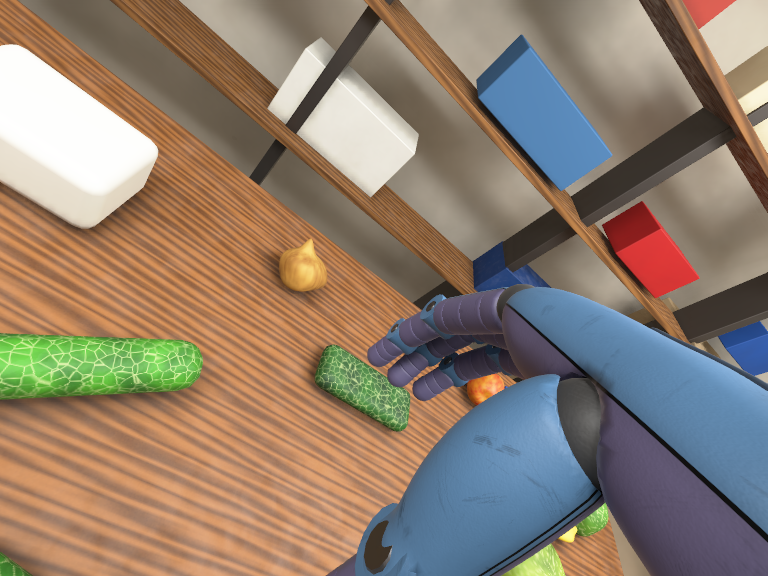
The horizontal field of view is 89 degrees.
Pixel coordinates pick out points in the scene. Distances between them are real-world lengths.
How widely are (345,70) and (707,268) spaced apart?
222.5 cm

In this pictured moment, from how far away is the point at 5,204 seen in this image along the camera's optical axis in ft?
2.014

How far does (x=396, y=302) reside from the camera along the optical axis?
1187 millimetres

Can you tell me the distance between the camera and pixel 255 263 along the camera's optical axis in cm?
89.3

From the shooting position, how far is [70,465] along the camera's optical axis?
0.512 m

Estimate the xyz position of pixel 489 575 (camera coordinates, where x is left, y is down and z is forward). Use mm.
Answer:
(-22, 60, 82)

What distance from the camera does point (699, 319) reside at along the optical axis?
1.935 metres

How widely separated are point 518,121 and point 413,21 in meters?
0.492

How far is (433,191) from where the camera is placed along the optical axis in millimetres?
2128

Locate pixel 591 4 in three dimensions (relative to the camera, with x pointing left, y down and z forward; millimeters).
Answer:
(-804, -1098, 1504)

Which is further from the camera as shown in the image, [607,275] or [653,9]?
[607,275]

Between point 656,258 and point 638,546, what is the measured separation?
1.878 meters

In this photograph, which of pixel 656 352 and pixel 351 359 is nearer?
pixel 656 352

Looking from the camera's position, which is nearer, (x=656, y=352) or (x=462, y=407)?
(x=656, y=352)

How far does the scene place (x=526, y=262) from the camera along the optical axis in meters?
1.748

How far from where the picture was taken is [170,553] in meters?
0.535

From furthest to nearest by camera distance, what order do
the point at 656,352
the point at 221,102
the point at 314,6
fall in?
the point at 221,102 → the point at 314,6 → the point at 656,352

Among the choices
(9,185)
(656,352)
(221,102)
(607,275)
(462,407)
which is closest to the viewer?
(656,352)

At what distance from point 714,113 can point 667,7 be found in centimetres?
49.6

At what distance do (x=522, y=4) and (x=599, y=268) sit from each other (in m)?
1.461

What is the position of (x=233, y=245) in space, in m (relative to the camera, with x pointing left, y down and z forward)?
(0.340, -0.096, 0.877)

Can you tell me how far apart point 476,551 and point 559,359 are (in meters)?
0.045

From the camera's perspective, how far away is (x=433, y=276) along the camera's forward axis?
8.302 feet
